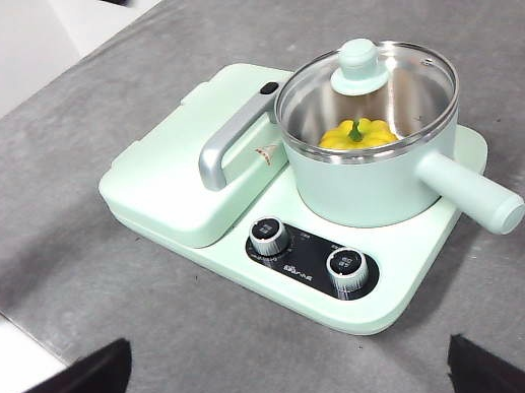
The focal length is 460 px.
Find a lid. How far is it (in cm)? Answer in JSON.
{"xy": [399, 83], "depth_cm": 41.2}
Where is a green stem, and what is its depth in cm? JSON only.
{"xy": [354, 134], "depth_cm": 41.9}
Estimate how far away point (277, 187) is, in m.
0.478
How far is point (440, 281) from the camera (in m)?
0.430
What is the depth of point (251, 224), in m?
0.426
